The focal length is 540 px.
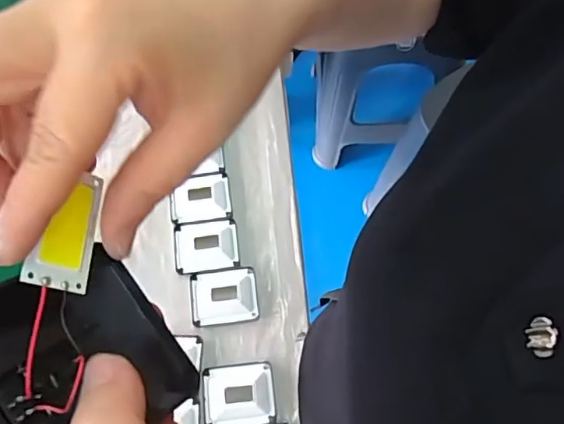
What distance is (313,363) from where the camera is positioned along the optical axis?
0.48 metres

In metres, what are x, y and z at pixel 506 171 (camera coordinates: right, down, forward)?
(0.096, -0.017, 0.228)

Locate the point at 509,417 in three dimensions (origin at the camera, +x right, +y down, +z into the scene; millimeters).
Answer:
(86, 78, 202)

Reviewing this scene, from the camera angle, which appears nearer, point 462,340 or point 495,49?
point 462,340

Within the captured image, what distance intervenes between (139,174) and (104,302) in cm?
6.0

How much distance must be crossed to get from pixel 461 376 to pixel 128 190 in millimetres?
154

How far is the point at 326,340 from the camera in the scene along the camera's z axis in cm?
45.1

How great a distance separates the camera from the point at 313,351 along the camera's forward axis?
484 mm

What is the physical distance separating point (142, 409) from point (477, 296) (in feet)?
0.48

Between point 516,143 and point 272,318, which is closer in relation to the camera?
point 516,143

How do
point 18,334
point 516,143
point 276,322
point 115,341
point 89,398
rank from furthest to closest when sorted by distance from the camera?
point 276,322, point 516,143, point 115,341, point 18,334, point 89,398

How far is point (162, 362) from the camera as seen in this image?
0.21 metres

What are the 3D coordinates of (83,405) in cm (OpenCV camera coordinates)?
(-5.5, 5.4, 14.9)

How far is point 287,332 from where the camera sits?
25.66 inches

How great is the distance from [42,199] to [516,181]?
181mm

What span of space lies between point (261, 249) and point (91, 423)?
544 mm

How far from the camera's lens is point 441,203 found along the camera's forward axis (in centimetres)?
25.7

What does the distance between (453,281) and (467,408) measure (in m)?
0.05

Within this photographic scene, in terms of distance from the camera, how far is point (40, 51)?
16.0 cm

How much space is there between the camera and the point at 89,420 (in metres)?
0.14

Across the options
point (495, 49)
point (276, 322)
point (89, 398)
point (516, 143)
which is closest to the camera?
point (89, 398)

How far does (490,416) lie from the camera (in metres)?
0.21
